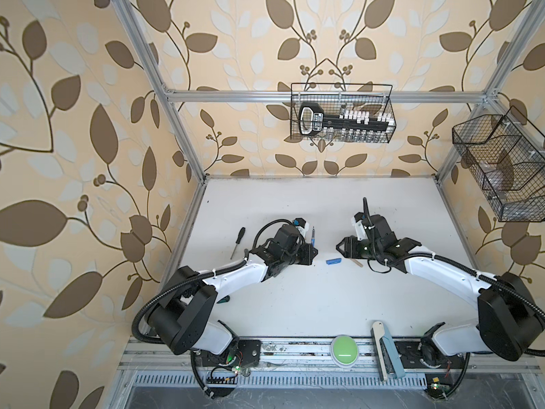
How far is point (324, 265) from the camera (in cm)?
93.7
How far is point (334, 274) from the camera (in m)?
0.92
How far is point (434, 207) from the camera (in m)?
1.11
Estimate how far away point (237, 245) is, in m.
0.99
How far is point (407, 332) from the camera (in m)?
0.80
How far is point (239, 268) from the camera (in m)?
0.55
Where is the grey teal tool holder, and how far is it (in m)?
(387, 358), 0.719 m
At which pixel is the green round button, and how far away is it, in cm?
(344, 351), 73.6 cm
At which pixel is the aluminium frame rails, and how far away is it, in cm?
(316, 357), 75.2 cm
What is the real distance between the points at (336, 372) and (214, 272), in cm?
50.0
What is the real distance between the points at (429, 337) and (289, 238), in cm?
44.8
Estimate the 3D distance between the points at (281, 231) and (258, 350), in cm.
38.2
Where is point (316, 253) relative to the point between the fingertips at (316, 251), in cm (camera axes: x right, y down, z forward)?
0.1, 0.3, -1.4
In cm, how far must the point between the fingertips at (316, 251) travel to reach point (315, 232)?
6.6
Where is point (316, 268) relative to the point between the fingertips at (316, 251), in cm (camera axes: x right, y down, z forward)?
0.3, 7.6, 5.9
